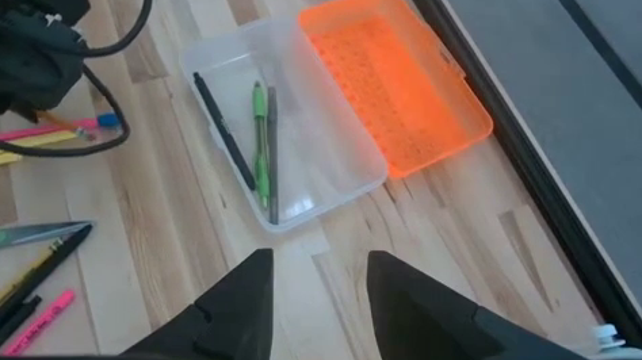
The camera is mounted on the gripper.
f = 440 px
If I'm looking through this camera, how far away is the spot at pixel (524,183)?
489 mm.
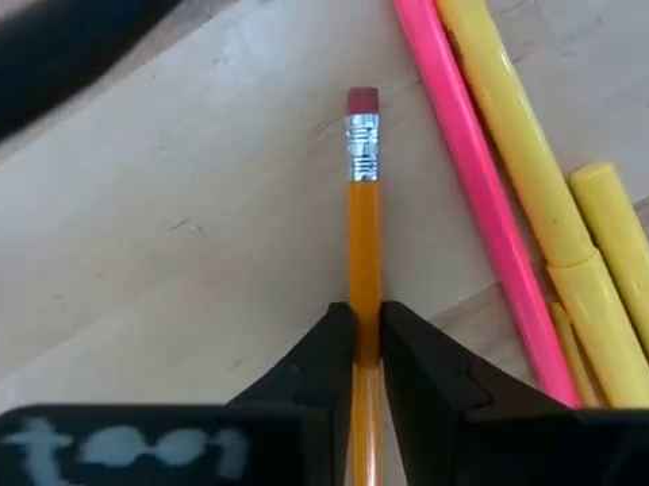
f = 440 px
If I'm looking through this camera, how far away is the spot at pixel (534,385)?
109 mm.
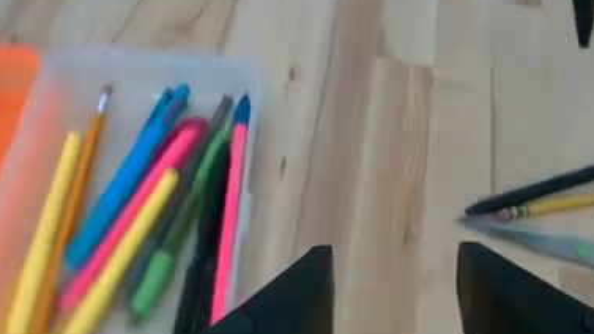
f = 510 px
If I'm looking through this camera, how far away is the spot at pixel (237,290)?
298 mm.
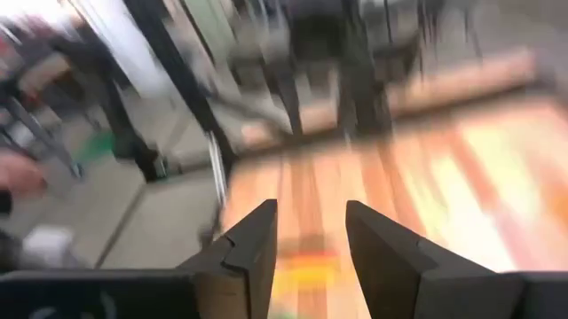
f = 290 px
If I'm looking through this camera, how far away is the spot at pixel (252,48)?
277 mm.
